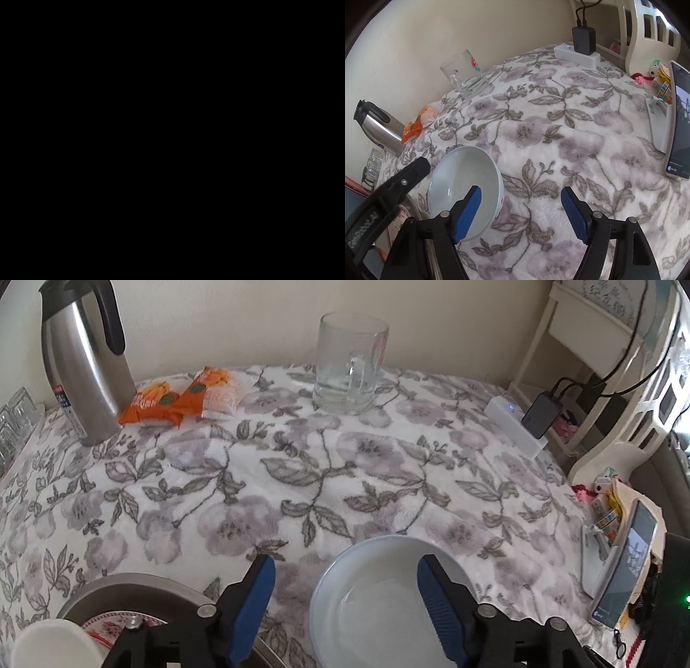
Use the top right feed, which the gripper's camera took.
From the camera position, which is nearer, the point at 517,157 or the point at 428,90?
the point at 517,157

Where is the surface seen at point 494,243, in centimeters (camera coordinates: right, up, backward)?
(-3.4, -12.0, -14.3)

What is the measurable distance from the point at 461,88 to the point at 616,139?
33.1 centimetres

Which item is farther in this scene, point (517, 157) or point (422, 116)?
point (422, 116)

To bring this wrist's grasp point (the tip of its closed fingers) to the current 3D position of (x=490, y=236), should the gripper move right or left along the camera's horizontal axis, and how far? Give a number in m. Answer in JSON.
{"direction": "left", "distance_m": 0.040}

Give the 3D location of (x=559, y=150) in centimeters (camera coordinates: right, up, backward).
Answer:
(5.2, 0.2, -16.9)

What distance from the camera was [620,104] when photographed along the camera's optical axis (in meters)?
0.166

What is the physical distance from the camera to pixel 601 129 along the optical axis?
0.161 m

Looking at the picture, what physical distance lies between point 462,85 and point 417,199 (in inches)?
11.24

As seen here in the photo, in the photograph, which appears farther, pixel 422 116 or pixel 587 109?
pixel 422 116

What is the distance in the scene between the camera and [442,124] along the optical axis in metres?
0.292

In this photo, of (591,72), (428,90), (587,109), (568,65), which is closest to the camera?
(587,109)

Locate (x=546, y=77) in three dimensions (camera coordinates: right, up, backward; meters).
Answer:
(0.056, 0.161, -0.248)

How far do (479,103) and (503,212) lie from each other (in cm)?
22.4

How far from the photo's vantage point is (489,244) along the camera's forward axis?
143 millimetres

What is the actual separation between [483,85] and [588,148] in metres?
0.280

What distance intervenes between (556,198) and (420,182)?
293 millimetres

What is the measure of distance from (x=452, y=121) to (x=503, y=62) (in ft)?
0.806

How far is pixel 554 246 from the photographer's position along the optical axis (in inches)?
4.76

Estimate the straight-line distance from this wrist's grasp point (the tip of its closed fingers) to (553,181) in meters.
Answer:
0.047

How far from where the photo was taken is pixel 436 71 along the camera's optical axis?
33.6 centimetres

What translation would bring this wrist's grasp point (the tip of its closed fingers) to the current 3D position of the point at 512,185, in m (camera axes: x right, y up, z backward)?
(-0.011, -0.007, -0.042)

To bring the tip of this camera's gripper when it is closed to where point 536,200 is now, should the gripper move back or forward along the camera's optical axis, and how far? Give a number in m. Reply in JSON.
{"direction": "forward", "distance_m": 0.023}

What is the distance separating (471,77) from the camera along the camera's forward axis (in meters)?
0.256

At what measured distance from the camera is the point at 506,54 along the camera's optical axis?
1.197ft

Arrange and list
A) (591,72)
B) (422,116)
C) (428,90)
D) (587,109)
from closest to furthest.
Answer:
(587,109) < (591,72) < (422,116) < (428,90)

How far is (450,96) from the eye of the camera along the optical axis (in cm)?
35.9
